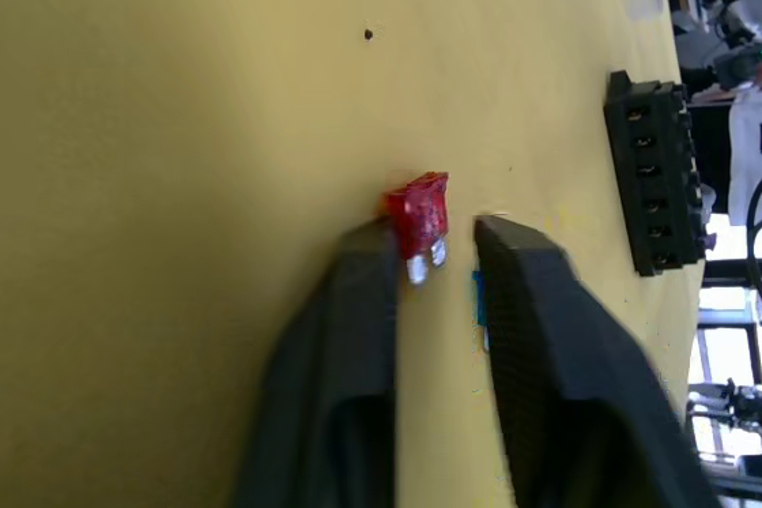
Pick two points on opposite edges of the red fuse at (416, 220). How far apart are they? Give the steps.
True span ≈ 2.0 cm
Edge pixels: (416, 179), (416, 283)
Apparent span = 283 − 179 = 104 px
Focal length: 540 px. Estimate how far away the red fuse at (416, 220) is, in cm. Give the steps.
Distance = focal length × true span / apparent span = 540 × 2.0 / 104 = 10.4 cm
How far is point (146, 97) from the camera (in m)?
0.066
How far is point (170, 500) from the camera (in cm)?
6.3
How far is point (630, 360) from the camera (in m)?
0.063
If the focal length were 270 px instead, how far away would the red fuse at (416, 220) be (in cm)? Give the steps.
Distance = focal length × true span / apparent span = 270 × 2.0 / 104 = 5.2 cm
